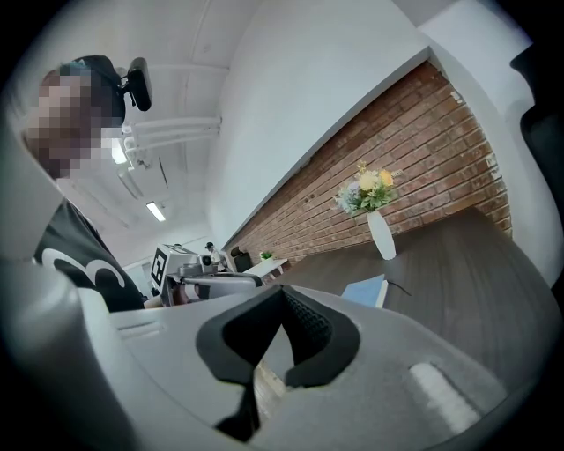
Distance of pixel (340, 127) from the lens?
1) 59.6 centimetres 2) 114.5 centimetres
1
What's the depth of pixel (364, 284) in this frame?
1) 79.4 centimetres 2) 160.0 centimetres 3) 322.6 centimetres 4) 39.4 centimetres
4
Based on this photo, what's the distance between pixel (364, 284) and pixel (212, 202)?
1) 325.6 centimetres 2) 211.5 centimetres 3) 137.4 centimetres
1
